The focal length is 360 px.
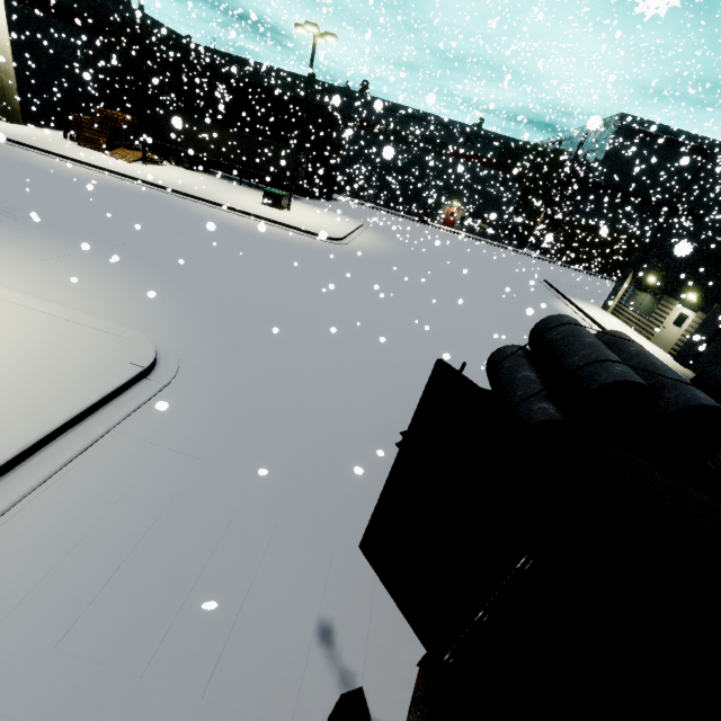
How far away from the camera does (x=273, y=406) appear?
695 centimetres

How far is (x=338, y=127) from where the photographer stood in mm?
43062

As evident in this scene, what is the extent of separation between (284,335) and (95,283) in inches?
198

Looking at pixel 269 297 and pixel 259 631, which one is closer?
pixel 259 631

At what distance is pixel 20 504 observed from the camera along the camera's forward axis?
4.21 m

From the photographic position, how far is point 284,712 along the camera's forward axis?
10.7 feet

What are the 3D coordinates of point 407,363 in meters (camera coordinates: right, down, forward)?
(1.30, 0.08, 10.06)

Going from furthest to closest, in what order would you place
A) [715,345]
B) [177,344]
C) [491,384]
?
[715,345] → [177,344] → [491,384]

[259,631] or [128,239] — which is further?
[128,239]

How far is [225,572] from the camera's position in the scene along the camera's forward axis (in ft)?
13.6

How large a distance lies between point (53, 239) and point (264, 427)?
10.3m

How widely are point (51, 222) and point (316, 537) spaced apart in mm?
14233

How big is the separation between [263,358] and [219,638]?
18.2ft

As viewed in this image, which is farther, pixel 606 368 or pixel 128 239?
pixel 128 239

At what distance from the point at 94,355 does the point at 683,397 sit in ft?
28.9

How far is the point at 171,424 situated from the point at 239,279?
24.4 feet

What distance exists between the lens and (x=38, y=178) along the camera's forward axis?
54.4 ft

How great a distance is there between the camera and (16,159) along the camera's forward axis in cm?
1859

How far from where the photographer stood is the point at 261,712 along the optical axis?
323 cm

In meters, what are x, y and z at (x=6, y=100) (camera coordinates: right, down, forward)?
(-26.23, -19.22, 26.69)

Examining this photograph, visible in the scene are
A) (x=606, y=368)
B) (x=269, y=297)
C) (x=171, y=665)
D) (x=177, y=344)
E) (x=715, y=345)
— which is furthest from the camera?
(x=715, y=345)

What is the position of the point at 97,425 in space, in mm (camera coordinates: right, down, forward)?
(-3919, 965, 5371)

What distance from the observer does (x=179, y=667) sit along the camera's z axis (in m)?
3.34
